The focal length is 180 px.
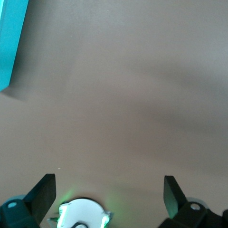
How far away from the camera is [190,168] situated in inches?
22.71

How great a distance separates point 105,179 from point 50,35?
1.538 feet

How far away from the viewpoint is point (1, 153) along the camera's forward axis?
629mm

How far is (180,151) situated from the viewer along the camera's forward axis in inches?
21.88

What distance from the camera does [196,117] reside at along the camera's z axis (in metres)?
0.508

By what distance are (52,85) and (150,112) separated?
28.4 centimetres

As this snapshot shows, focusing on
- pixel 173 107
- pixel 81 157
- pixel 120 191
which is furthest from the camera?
pixel 120 191

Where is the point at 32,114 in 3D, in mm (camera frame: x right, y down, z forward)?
(-244, 1, 557)

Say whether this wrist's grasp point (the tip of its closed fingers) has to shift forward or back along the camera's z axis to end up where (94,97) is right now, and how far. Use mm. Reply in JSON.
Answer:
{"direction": "forward", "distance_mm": 352}

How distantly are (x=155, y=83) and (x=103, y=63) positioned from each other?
0.473 feet

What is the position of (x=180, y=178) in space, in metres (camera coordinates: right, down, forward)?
(0.221, 0.213, 0.596)

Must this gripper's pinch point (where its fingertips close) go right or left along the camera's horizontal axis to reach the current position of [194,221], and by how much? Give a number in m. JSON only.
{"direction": "right", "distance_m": 0.044}

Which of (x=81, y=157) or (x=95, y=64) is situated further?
(x=81, y=157)

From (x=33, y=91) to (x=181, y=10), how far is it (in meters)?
0.433

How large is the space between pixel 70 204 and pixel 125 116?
1.291ft

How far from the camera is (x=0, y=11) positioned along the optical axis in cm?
36.0

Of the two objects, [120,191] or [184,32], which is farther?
[120,191]

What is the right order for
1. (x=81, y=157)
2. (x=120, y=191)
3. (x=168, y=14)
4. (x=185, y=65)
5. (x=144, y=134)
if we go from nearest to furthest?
1. (x=168, y=14)
2. (x=185, y=65)
3. (x=144, y=134)
4. (x=81, y=157)
5. (x=120, y=191)

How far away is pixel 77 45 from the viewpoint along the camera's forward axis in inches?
18.35

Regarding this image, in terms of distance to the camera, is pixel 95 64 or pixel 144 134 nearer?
pixel 95 64

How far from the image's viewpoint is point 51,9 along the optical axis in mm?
440

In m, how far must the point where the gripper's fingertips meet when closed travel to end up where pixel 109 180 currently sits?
0.492

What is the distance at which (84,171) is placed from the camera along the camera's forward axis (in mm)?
623

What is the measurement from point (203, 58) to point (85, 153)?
1.423 ft

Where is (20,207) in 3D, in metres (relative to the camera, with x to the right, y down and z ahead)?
(-0.053, 0.053, 0.105)

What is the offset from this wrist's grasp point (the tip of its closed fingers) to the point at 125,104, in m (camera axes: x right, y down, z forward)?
(0.036, -0.091, 0.350)

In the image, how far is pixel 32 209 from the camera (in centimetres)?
11.5
